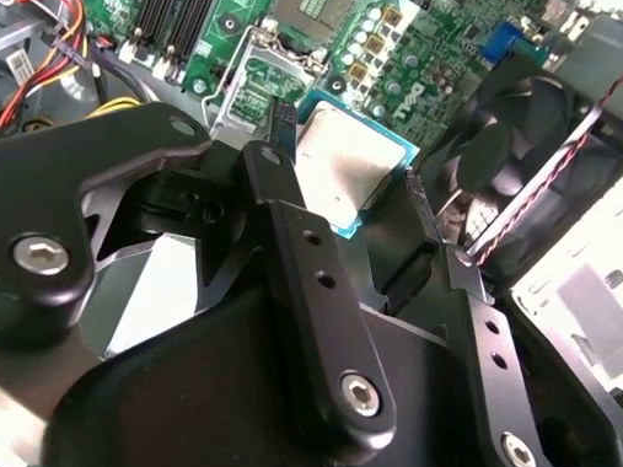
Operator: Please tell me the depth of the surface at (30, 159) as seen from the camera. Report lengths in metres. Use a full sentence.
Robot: Along the camera's viewing axis, the surface at (30, 159) is 0.078 m out.
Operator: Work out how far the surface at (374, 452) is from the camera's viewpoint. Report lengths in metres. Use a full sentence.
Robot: The camera is separated from the surface at (374, 452) by 0.064 m.
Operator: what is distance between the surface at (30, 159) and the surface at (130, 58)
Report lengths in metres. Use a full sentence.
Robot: The segment joining the surface at (30, 159) and the surface at (130, 58) has a length of 0.233 m.
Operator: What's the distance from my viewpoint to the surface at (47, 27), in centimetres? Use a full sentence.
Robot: From the lens, the surface at (47, 27) is about 27.4 cm away.
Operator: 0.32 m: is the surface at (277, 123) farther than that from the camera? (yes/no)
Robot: No.
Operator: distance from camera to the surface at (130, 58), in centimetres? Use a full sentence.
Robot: The depth of the surface at (130, 58) is 28.5 cm.
